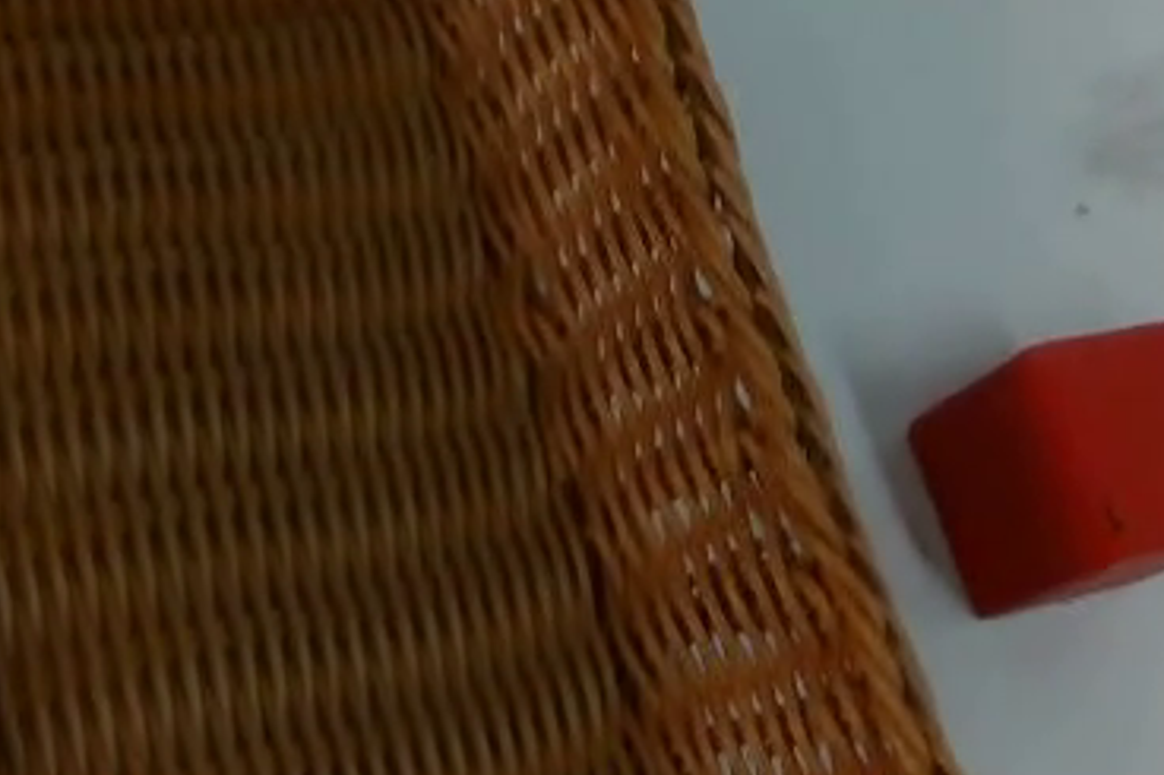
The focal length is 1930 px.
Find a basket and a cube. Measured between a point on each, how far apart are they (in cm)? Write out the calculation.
Basket: pixel (311, 450), depth ≈ 37.2 cm
Cube: pixel (1099, 463), depth ≈ 39.7 cm
Difference across the image ≈ 15.9 cm
Depth difference = 39.7 − 37.2 = 2.5 cm
Straight-line distance = √(difference across the image² + depth difference²) = √(15.9² + 2.5²) = 16.1 cm
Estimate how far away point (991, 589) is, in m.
0.424
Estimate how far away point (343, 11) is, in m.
0.412
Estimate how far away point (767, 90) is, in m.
0.462
